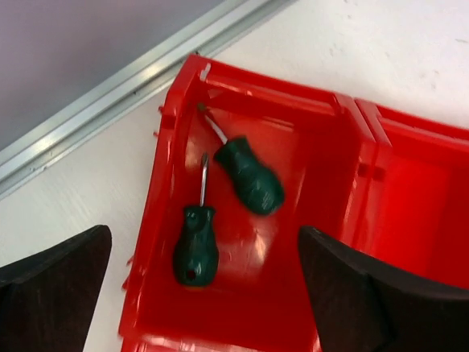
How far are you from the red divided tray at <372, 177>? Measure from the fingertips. approx. 10.1 centimeters
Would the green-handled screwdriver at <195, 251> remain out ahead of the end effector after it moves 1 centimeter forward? yep
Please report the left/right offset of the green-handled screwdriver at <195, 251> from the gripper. left: 0.7 centimeters
